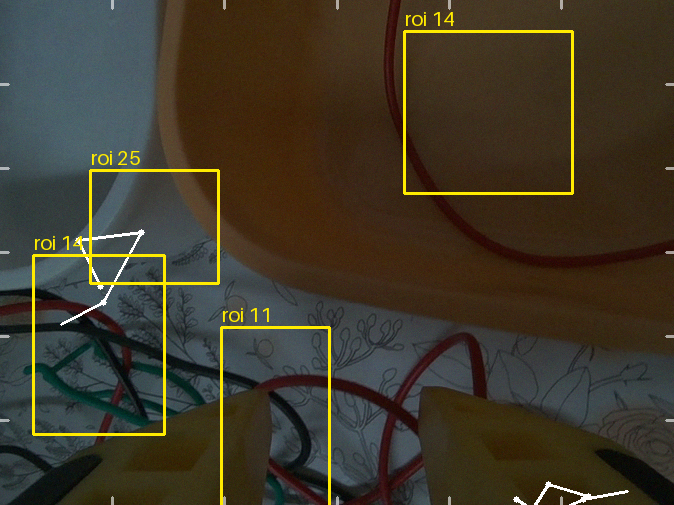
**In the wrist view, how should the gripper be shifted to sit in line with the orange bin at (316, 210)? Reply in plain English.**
I'd say 0.9 centimetres left and 2.5 centimetres up.

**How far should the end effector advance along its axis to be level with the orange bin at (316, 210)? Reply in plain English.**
It's 6.3 centimetres.

